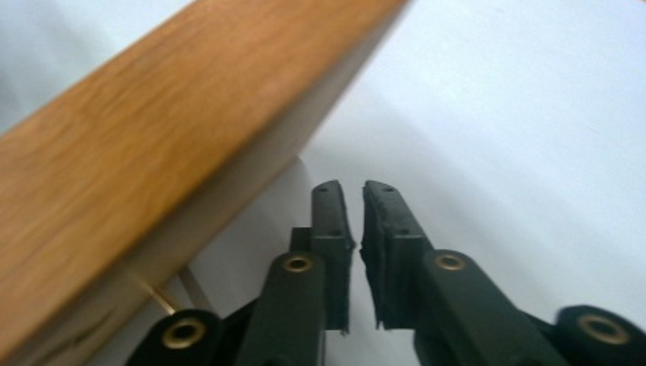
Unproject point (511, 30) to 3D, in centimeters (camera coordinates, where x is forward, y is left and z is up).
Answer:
(19.5, -11.0, 8.9)

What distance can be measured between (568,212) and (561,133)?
0.042 m

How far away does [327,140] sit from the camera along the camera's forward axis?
6.83 inches

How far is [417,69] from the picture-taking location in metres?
0.189

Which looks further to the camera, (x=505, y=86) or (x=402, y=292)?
(x=505, y=86)

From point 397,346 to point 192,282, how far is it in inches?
3.53

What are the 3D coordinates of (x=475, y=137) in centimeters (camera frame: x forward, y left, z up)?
(16.6, -7.5, 2.2)

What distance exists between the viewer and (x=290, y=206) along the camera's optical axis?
0.522ft

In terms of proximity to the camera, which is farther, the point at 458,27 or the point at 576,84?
the point at 458,27

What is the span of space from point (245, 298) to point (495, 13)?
213 millimetres

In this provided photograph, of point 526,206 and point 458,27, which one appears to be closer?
point 526,206

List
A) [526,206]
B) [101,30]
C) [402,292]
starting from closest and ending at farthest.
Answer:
[402,292] < [526,206] < [101,30]

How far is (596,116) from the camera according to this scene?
6.50 inches

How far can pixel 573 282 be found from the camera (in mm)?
133

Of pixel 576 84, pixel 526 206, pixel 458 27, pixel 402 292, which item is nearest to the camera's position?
pixel 402 292

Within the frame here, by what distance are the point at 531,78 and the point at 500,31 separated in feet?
0.122

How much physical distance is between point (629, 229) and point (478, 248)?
63 mm

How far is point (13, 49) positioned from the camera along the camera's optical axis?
223mm

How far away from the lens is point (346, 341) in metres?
0.131

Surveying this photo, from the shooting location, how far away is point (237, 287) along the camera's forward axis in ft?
0.476

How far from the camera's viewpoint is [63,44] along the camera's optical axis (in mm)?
223

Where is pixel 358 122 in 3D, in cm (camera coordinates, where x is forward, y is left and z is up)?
(17.7, -1.9, 3.2)

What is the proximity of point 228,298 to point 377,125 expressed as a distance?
109 millimetres
